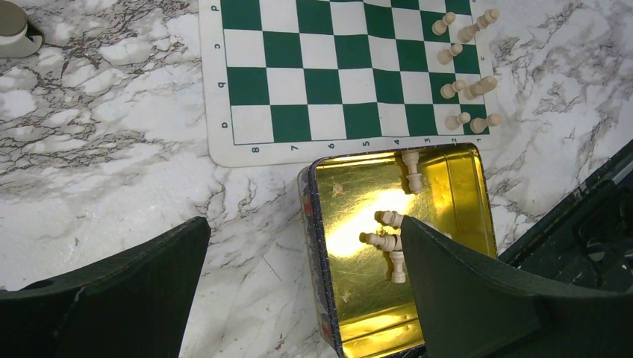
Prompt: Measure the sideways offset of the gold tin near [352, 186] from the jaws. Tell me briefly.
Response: 4.1cm right, roughly.

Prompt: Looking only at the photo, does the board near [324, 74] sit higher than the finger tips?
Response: Yes.

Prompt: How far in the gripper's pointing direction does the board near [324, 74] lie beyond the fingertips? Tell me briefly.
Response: About 21.3cm.

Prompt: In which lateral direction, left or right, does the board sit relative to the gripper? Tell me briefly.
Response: Right, judging by the image.

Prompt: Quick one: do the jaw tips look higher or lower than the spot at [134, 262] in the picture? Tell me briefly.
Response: The jaw tips are higher in the picture.

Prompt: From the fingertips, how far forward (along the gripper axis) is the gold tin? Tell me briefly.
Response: Estimated 12.3cm.

